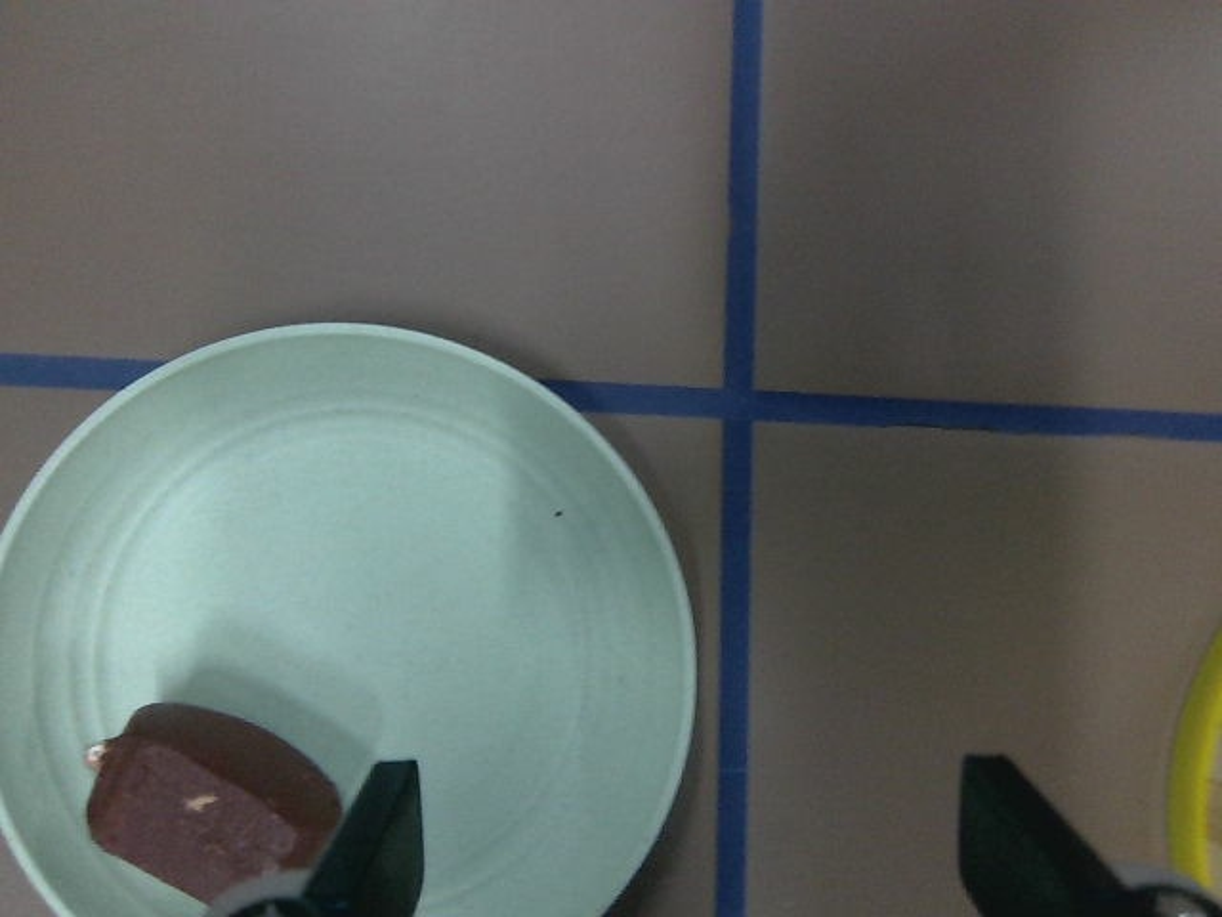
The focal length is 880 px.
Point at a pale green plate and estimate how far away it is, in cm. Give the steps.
Pixel: (346, 535)
Opposite edges: (347, 325), (347, 797)
Span in the image = 797 - 325 = 472 px
Actual span ~ 14.3 cm
Distance from the camera = focal length * actual span / span in the image = 880 * 14.3 / 472 = 26.7 cm
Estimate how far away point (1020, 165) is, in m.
0.299
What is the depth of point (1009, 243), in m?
0.298
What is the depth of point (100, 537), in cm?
26.0
